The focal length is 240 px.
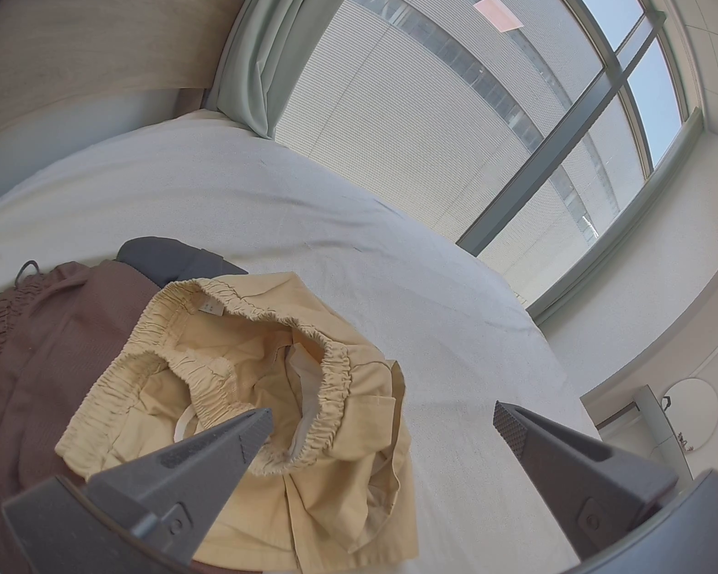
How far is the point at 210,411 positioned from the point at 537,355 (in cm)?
109.6

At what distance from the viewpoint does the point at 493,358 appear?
0.562 metres

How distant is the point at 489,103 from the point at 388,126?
1.836 feet

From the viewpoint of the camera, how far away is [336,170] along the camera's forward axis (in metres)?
1.126

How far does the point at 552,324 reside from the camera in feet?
5.502

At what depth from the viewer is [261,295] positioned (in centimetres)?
22.7

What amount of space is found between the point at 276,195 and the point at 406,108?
85.3 centimetres

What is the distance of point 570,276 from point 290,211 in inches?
82.70

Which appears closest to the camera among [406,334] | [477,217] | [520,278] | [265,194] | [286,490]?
[286,490]

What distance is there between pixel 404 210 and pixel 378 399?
1.296 meters

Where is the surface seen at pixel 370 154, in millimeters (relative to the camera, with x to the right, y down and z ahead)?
(48, -658, 1089)

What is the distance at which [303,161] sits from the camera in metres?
0.874

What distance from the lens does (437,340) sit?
1.570 feet

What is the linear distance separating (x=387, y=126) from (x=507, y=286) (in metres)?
1.184

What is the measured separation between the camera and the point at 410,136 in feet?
3.427

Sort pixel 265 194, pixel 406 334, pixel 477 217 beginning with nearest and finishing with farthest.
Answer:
1. pixel 406 334
2. pixel 265 194
3. pixel 477 217

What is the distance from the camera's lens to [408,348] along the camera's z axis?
1.348 feet

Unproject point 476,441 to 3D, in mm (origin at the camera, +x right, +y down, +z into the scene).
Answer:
(193, 261, 325)

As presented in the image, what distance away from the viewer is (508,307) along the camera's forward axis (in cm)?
102.5

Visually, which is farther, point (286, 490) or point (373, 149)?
point (373, 149)

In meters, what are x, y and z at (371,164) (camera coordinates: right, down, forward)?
(0.058, -0.622, 1.127)

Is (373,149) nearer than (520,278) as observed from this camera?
Yes
